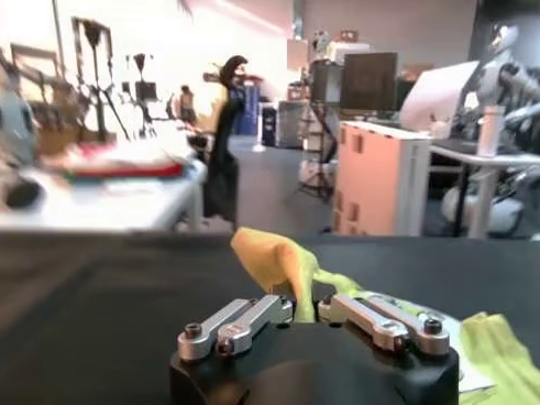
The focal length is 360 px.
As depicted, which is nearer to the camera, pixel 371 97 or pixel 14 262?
pixel 14 262

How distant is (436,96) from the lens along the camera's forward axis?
2.435 m

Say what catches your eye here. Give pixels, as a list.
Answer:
- yellow fabric (286, 273)

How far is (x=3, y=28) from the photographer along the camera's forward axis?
398.0 centimetres

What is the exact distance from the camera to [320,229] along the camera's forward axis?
2.770 meters

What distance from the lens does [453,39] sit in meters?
7.027

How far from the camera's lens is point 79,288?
0.427 meters

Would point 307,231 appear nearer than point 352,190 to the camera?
No

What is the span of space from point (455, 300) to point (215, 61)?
23.481ft

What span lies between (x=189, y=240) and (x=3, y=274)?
23.2 cm

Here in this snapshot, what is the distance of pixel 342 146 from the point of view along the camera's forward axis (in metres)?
1.730

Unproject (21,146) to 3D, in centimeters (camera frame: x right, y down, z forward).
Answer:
(-153.1, -34.3, 229.1)

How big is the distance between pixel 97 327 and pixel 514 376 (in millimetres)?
376

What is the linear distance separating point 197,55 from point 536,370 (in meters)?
7.331

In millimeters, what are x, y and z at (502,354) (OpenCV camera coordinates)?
(202, 132, 302)

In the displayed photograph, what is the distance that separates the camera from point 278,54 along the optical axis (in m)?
7.007

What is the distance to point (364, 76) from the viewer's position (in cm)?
209.9

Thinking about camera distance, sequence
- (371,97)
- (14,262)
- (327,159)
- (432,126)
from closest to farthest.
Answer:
(14,262), (432,126), (371,97), (327,159)
